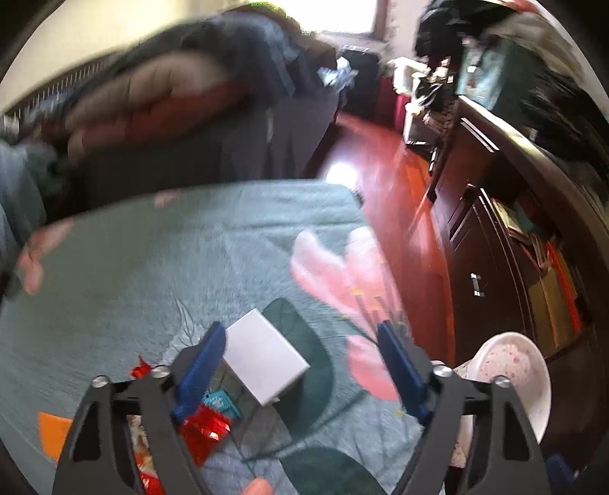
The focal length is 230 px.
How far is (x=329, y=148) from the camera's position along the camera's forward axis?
1.428 metres

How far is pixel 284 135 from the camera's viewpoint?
1.887ft

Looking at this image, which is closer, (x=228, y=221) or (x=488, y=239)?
(x=228, y=221)

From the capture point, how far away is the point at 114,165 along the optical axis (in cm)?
37.3

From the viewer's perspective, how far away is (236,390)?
0.125 m

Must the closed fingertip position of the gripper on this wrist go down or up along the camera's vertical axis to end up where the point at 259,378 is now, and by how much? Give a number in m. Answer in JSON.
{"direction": "down", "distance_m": 0.029}

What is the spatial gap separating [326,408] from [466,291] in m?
0.754

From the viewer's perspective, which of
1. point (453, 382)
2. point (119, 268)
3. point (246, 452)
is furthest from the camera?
point (119, 268)

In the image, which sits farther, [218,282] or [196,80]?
[196,80]

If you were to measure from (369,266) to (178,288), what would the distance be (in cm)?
15.8

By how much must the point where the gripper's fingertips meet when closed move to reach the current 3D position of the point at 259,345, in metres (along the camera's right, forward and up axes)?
(-0.024, -0.003, -0.014)

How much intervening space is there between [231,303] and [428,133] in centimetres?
188.1

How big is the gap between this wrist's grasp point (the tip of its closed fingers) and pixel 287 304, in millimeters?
37

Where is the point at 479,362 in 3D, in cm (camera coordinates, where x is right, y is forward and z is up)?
(22.6, 20.9, -12.7)

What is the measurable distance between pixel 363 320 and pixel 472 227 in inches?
30.32

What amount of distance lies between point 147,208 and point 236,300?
6.65 inches

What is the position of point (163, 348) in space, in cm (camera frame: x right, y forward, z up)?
(-9.7, 13.6, -6.1)

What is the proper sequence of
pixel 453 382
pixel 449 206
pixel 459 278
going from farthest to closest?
pixel 449 206 > pixel 459 278 > pixel 453 382

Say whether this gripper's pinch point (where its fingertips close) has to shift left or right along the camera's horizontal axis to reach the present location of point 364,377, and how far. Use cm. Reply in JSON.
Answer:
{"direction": "right", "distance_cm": 4.2}

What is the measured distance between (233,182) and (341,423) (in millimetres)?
396

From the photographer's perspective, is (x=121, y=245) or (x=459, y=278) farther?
(x=459, y=278)

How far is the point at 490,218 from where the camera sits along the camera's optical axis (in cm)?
54.6

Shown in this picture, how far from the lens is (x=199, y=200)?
233mm

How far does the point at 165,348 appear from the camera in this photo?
13.6 centimetres

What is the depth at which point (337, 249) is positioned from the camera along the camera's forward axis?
200 mm

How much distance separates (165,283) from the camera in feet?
0.552

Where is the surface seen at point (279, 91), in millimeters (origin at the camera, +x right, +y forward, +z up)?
(-34, 307, 279)
